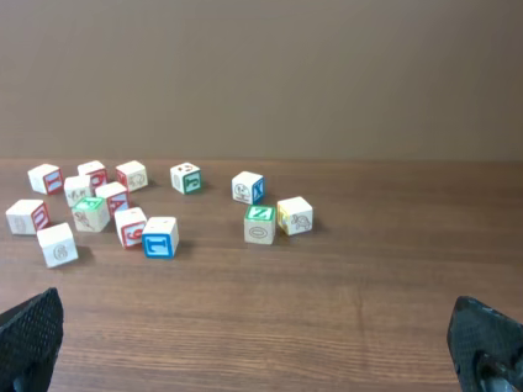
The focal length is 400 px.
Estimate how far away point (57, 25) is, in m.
0.572
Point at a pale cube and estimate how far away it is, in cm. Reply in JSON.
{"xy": [56, 237], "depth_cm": 40.2}
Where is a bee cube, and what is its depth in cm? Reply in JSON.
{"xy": [294, 208], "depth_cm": 44.8}
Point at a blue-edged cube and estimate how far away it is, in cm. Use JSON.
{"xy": [159, 232], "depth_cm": 40.9}
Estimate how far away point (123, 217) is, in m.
0.436
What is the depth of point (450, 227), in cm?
46.0
